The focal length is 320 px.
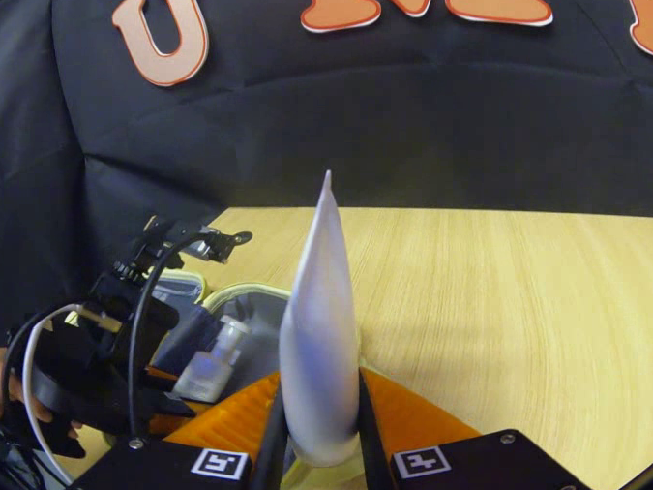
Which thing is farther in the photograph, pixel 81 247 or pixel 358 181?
pixel 81 247

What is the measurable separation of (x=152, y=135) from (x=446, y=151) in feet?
2.045

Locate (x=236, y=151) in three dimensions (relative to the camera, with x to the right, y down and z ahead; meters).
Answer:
(-0.181, -0.213, 0.583)

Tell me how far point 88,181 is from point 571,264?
1086mm

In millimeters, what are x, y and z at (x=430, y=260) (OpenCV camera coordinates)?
(162, 27, 468)

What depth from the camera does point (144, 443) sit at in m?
0.065

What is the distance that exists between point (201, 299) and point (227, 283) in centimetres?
15.4

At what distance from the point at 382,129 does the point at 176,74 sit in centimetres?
41.2

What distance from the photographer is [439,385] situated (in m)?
0.290

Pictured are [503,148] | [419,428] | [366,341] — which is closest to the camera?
[419,428]

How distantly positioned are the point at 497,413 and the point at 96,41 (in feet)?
3.420

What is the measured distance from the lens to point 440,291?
40.9cm

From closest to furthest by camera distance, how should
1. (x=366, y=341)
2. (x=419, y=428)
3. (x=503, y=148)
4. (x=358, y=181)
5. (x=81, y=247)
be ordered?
1. (x=419, y=428)
2. (x=366, y=341)
3. (x=503, y=148)
4. (x=358, y=181)
5. (x=81, y=247)

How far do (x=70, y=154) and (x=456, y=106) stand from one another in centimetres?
90.9

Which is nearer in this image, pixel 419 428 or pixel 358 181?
pixel 419 428

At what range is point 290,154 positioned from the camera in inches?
22.00

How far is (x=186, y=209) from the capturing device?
0.776m

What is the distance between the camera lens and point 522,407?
0.766 ft

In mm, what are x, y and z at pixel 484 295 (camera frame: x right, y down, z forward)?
(216, 80, 383)

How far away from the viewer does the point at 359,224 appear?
0.595m

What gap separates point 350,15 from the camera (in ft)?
1.059

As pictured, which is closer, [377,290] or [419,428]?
[419,428]

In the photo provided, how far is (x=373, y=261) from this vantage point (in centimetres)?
49.4
